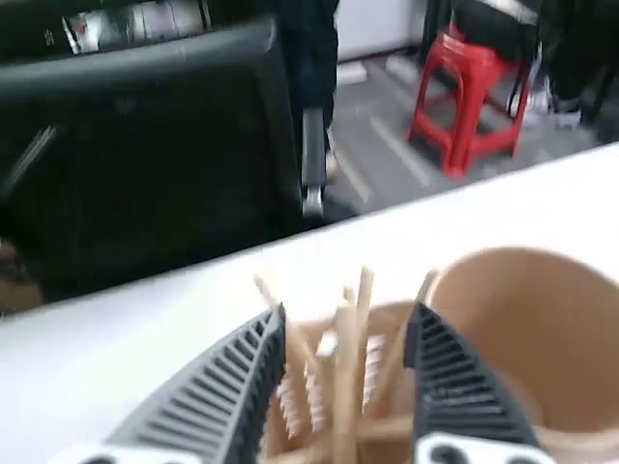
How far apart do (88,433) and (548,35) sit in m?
2.398

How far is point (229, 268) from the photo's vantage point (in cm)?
44.7

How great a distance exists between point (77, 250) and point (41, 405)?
0.287m

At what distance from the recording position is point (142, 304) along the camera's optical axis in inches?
16.55

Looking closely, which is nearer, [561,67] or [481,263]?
[481,263]

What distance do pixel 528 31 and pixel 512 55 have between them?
0.086 meters

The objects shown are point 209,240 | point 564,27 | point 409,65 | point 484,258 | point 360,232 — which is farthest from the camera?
point 409,65

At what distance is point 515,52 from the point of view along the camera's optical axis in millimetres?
1477

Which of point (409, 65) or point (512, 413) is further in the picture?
point (409, 65)

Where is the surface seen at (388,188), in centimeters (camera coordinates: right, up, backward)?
(31.9, 18.6, -177.4)

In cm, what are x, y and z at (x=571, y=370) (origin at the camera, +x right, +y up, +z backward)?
(11.1, -5.8, -18.6)

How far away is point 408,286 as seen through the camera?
431mm

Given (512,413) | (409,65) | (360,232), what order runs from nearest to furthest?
(512,413)
(360,232)
(409,65)

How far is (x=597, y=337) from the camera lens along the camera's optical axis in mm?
174

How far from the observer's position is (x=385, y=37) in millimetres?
2673

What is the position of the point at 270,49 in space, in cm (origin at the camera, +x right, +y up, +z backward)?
(-4.2, 19.5, -46.4)

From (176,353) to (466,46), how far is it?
5.200 feet

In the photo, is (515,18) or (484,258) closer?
(484,258)

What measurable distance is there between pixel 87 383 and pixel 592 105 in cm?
227.3

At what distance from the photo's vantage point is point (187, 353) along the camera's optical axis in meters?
0.381

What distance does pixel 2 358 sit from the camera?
0.385 meters

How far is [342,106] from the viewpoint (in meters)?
2.272

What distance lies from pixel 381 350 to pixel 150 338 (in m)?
0.257
